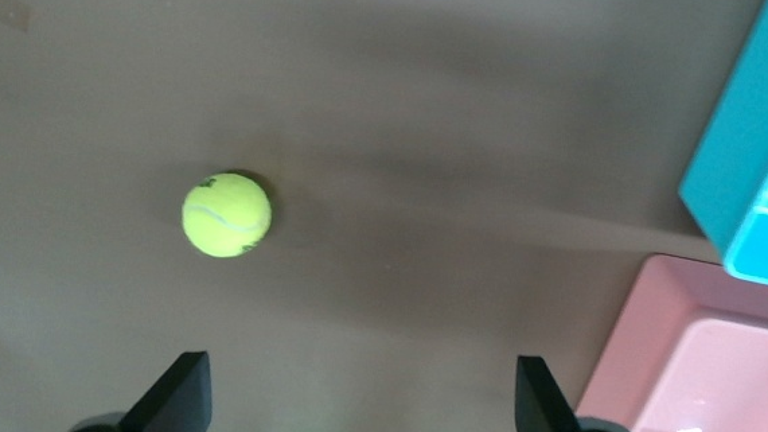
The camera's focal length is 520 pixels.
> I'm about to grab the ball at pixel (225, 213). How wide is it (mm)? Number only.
69
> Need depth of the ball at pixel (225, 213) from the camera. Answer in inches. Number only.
15.8
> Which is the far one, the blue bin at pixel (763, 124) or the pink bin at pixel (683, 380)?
pink bin
